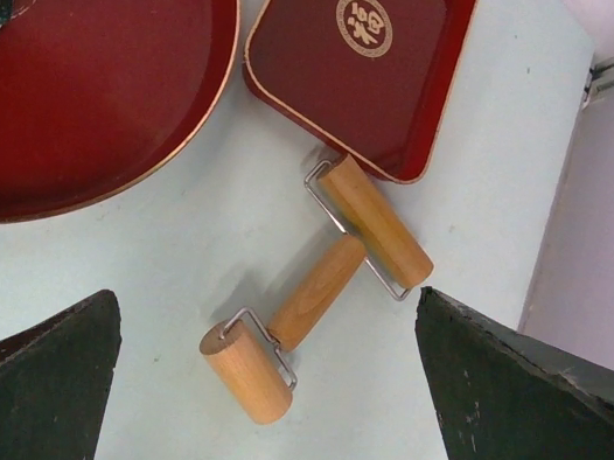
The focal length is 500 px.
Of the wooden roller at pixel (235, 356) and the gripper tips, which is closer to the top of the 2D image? The gripper tips
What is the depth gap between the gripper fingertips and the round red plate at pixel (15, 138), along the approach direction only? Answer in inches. 5 in
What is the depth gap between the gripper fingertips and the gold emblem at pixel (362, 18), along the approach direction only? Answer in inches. 12 in
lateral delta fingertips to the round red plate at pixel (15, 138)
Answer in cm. Left by 14 cm
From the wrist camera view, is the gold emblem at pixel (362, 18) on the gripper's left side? No
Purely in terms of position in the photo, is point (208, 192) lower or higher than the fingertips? Higher
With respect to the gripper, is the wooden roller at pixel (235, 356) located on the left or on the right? Left
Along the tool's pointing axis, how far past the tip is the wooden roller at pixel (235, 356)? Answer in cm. 4 cm
